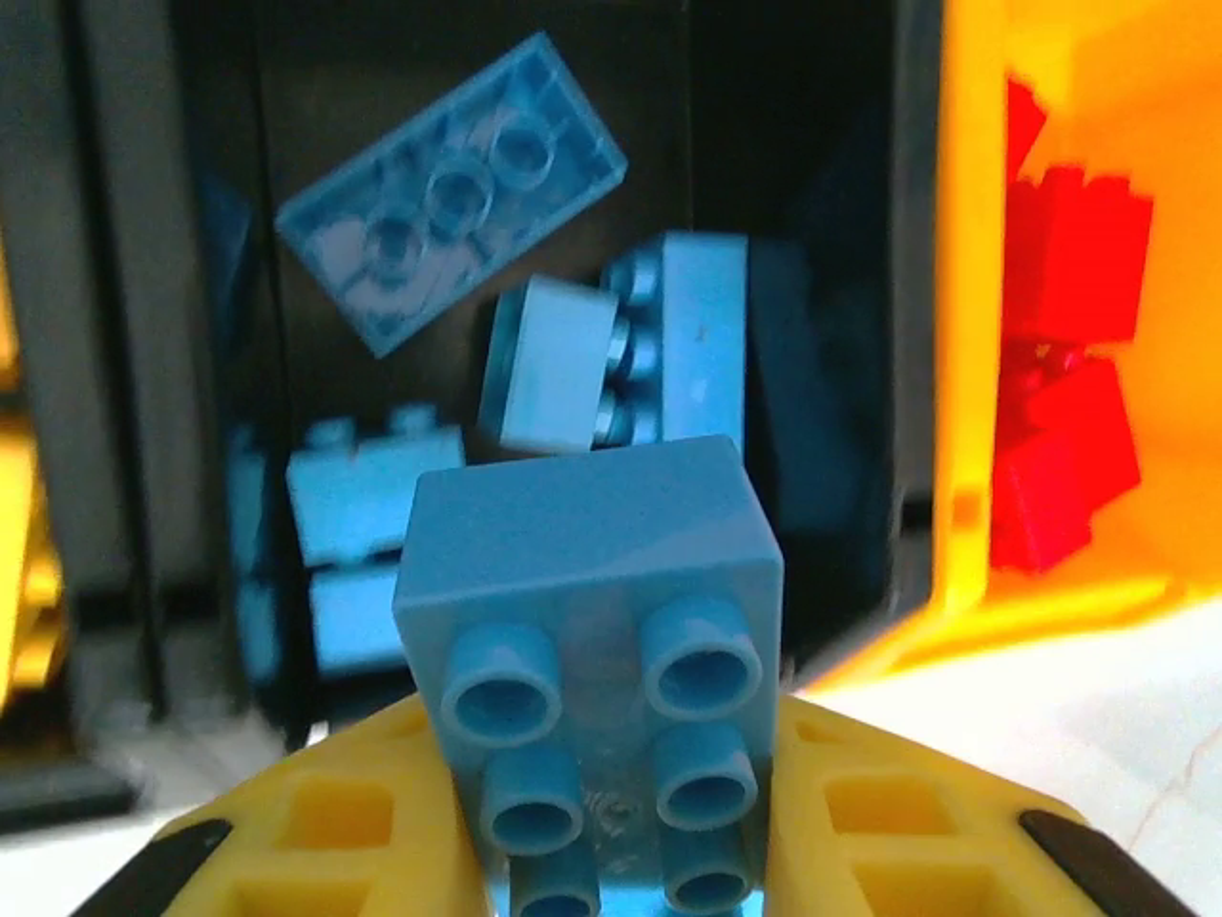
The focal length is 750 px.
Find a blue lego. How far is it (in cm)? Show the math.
Pixel: (506, 157)
Opposite edges: (324, 287), (583, 98)
Apparent size = √((583 − 324)² + (287 − 98)²) = 321 px
Actual size ≈ 6.4 cm
Depth = focal length × actual size ÷ apparent size = 750 × 6.4 ÷ 321 = 15.0 cm
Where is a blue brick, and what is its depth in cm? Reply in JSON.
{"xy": [545, 377], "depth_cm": 15.2}
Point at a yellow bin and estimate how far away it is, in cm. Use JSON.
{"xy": [1127, 71], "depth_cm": 19.9}
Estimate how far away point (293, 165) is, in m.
0.16
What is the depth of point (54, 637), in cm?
13.6
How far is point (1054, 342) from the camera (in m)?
0.19
